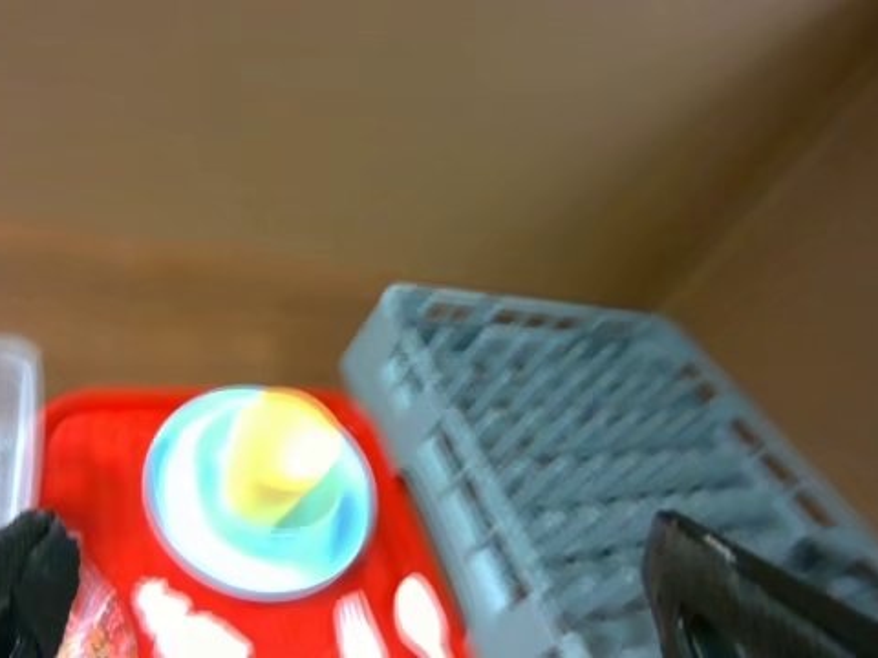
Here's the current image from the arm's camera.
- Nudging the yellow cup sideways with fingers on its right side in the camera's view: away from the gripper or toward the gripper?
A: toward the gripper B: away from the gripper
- B
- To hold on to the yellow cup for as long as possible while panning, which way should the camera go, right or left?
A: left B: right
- A
